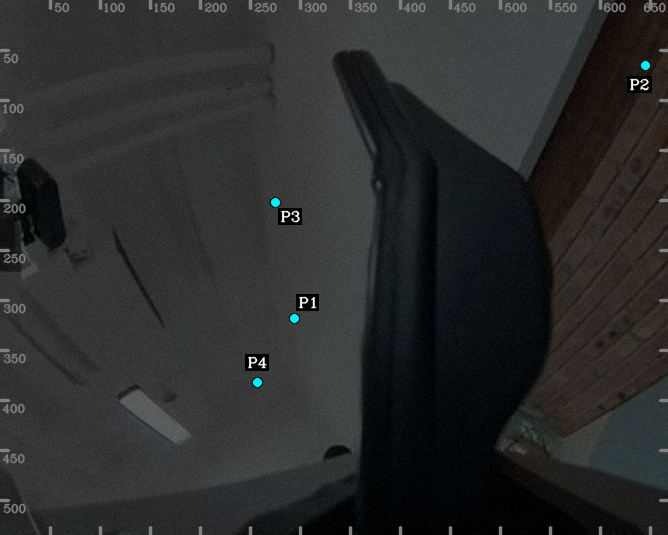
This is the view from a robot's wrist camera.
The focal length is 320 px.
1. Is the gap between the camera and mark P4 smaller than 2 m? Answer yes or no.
no
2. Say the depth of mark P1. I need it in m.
2.83 m
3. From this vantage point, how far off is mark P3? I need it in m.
2.12 m
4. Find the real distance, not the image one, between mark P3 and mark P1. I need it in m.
1.09 m
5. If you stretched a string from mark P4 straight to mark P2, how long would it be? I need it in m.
4.22 m
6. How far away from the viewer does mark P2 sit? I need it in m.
0.42 m
